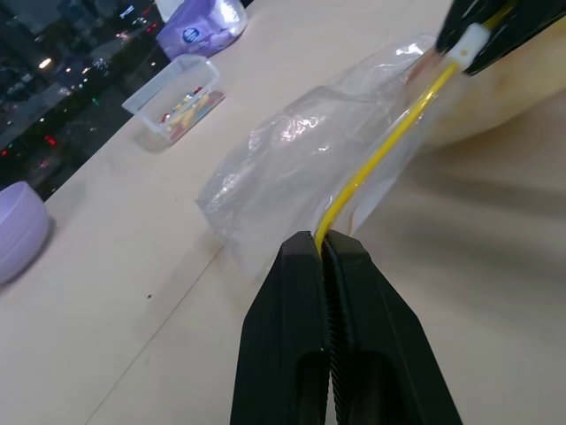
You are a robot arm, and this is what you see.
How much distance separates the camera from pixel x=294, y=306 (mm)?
65 millimetres
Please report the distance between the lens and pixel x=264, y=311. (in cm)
6.9 centimetres
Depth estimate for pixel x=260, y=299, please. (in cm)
7.3 centimetres
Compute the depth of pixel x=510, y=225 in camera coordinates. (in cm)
14.5 centimetres
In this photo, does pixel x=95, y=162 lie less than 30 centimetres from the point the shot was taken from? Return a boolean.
False
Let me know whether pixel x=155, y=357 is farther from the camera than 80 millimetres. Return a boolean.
True
